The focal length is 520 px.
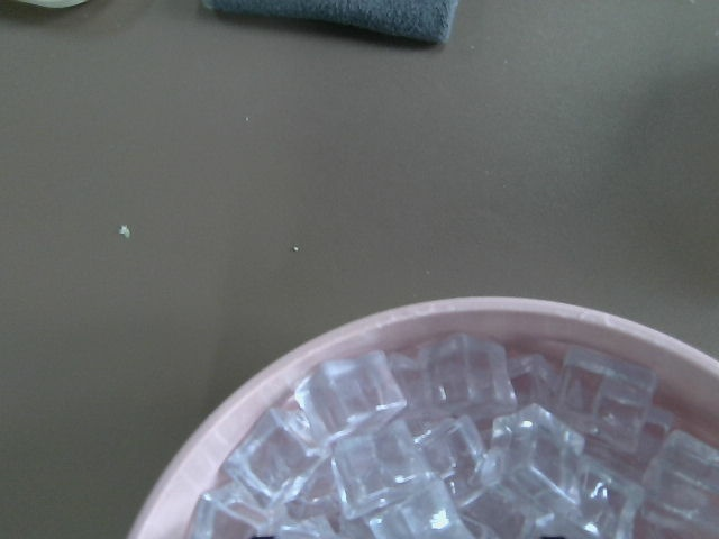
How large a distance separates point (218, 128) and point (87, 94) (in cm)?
7.3

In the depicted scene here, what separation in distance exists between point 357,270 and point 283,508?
0.354 feet

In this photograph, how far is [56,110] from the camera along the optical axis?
0.864 ft

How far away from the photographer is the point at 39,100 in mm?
265

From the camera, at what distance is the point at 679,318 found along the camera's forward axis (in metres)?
0.220

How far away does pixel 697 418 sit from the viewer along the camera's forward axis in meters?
0.146

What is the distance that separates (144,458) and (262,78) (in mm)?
188

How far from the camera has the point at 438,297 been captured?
0.761ft

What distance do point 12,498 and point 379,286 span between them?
0.646 feet

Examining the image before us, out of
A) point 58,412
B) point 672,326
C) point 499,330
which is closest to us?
point 499,330

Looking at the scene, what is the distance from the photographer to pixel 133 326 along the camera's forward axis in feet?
0.804

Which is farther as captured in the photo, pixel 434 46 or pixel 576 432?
pixel 434 46

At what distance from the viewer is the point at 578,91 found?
23.7 cm

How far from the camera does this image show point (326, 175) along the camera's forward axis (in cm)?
24.5

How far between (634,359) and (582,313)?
0.084ft

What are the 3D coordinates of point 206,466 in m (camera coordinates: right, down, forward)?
(-0.044, 0.056, 0.147)

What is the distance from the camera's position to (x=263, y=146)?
0.819ft

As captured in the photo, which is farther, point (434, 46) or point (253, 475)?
point (434, 46)

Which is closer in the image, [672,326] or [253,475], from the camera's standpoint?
[253,475]

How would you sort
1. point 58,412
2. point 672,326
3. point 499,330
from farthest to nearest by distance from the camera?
point 58,412 > point 672,326 > point 499,330

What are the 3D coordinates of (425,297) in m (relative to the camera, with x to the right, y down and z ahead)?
(0.029, 0.013, 0.233)

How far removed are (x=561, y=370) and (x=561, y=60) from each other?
0.512ft

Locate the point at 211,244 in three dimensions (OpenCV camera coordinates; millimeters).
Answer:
(-71, -11, 246)
